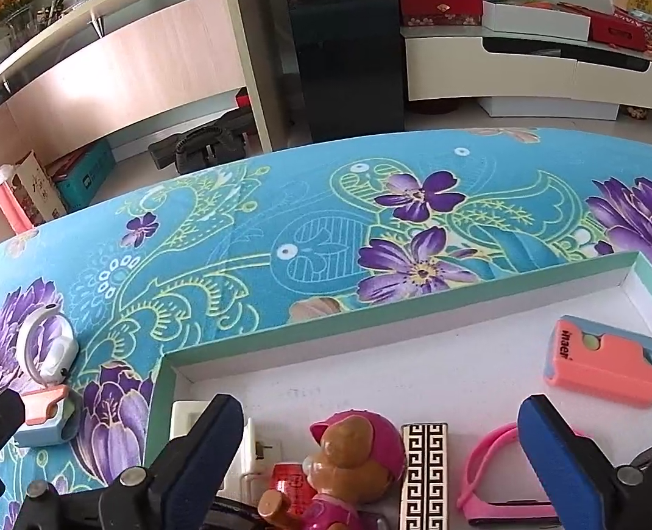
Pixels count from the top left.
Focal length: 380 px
Input: Give an estimate of the distance between the spot at (373, 205) and the toy dog @ (347, 506). (in mm)
Output: 213 millimeters
Input: Am I right that the tray @ (398, 335) is closer to the camera than the toy dog @ (347, 506), or not? Return a boolean.
Output: false
Input: Can you measure the spot at (293, 309) to the tray @ (398, 335)? (in mm)
Output: 70 millimeters
